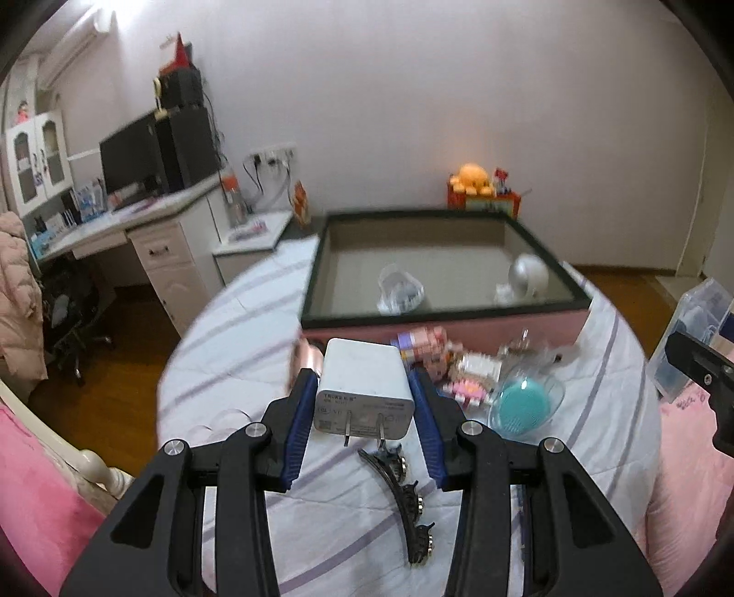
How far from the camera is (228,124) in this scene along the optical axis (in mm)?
1088

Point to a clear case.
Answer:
(523, 400)

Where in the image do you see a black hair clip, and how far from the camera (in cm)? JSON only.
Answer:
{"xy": [404, 487], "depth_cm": 15.2}

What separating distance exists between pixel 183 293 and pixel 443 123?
1.419 m

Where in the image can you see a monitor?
[133, 161]

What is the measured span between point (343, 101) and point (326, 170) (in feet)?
1.173

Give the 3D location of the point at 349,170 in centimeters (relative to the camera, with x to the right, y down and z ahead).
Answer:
(-5.0, -64.1, 126.9)

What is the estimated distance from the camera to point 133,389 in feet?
3.400

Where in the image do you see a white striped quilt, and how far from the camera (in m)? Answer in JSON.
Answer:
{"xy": [230, 358], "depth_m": 0.261}

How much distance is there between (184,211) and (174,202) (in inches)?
2.40

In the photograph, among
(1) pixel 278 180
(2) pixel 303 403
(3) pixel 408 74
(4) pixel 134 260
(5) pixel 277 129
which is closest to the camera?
(2) pixel 303 403

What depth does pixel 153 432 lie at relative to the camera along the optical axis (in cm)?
86.7

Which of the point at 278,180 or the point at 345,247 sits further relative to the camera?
the point at 278,180

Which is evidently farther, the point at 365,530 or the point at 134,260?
the point at 134,260

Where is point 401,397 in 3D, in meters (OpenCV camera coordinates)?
(0.015, 0.035, 0.098)

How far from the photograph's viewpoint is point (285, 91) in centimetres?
101.1

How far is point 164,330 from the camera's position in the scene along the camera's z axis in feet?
4.507

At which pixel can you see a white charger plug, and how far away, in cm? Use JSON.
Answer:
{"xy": [365, 391], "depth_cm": 10.0}

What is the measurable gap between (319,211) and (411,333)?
51.01 inches

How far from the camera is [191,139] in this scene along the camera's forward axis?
0.919 meters

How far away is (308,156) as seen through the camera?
48.09 inches

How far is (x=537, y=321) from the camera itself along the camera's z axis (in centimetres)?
22.0
